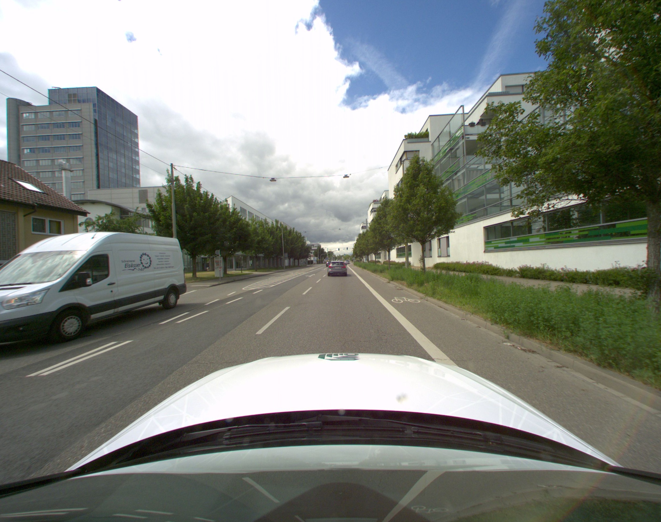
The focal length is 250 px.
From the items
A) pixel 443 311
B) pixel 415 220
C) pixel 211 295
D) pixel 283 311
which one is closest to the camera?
pixel 443 311

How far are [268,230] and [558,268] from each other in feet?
159

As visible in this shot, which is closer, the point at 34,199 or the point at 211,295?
the point at 211,295

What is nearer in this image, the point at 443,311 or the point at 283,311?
the point at 443,311

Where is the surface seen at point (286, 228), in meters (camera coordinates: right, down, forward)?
(-13.63, -8.70, 69.77)

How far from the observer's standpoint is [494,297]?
5106 mm

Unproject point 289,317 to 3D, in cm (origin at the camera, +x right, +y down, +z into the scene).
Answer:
(-124, 154, 666)

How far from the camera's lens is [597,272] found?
1017cm

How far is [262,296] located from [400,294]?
595 cm

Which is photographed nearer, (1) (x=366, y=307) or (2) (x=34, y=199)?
(1) (x=366, y=307)

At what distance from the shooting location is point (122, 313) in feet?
22.9

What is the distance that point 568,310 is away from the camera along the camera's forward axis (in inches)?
152

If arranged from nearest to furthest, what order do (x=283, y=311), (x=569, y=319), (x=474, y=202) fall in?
(x=569, y=319)
(x=283, y=311)
(x=474, y=202)

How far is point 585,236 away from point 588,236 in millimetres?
180

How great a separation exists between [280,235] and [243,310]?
49.2 m

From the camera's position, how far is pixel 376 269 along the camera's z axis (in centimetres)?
2690

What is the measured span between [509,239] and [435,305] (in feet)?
46.0

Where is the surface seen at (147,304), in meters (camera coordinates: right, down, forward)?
(-6.11, 1.46, 8.03)

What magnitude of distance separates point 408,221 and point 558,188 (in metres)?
8.61

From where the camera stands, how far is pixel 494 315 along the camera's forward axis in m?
5.33

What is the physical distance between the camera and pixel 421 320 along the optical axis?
604cm

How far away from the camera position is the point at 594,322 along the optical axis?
3646mm

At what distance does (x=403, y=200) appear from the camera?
562 inches
